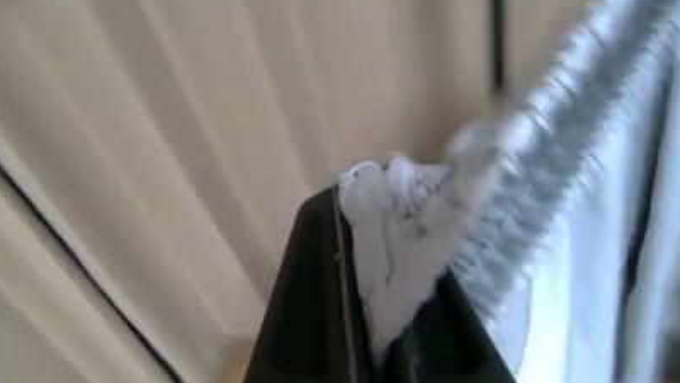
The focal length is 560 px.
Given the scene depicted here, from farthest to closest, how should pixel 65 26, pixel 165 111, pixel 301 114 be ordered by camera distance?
pixel 301 114, pixel 165 111, pixel 65 26

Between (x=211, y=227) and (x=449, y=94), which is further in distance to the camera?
(x=449, y=94)

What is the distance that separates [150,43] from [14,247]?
0.352 m

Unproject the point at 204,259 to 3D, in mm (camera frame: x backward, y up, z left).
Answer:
(-977, -120, 241)

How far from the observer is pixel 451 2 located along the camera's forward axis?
3.153ft

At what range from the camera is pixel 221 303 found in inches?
41.95

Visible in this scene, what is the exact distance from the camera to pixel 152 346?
99.1cm

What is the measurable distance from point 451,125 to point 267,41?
0.445 meters

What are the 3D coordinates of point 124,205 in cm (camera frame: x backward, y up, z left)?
(-86.9, -2.1, 34.1)

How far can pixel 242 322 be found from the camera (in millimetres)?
1112

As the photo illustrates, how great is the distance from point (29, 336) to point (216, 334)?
0.352 metres

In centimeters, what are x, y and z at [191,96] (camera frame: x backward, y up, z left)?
(-85.6, 14.5, 22.9)

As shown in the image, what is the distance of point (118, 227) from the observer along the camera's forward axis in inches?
34.23

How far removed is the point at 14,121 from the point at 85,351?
460 millimetres

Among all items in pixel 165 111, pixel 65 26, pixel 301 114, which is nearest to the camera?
pixel 65 26

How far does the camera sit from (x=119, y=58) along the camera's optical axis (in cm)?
71.7

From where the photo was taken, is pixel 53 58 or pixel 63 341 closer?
pixel 53 58

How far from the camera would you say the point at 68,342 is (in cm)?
94.2

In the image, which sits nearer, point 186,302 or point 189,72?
point 189,72

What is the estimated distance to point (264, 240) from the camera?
107.2cm

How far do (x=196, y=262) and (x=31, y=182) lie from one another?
332mm

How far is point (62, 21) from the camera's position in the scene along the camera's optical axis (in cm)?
67.6

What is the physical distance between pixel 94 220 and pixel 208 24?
0.334m
